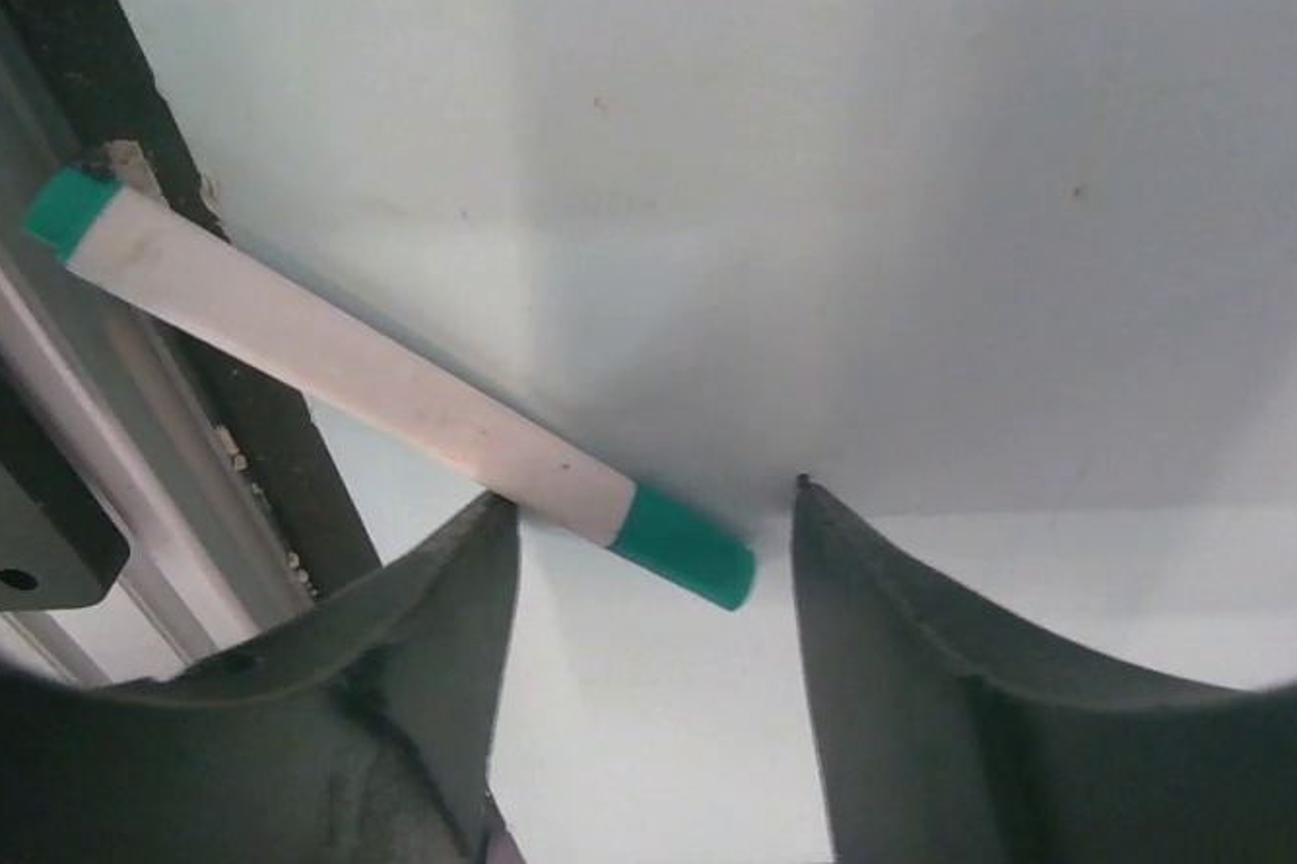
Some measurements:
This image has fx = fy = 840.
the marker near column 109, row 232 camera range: 11.2 cm
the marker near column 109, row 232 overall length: 12.7 cm
